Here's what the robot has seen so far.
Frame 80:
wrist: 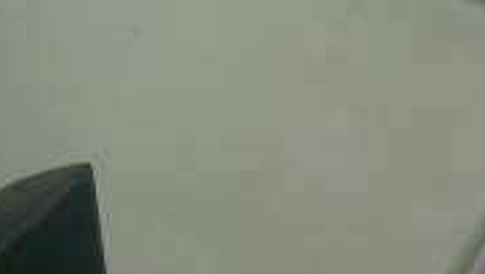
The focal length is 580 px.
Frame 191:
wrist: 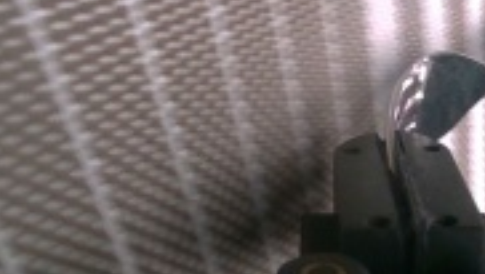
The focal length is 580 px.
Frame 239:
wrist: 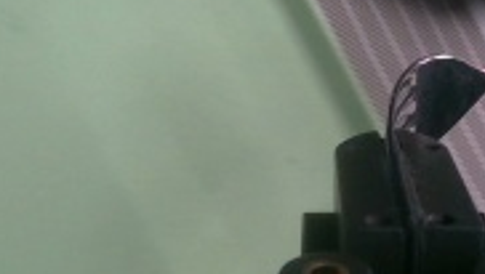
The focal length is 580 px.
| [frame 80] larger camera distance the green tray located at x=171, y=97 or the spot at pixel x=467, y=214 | green tray located at x=171, y=97 |
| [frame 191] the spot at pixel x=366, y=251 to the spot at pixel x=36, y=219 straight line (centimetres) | 4.4 |
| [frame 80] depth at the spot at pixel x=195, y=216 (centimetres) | 20.3 |
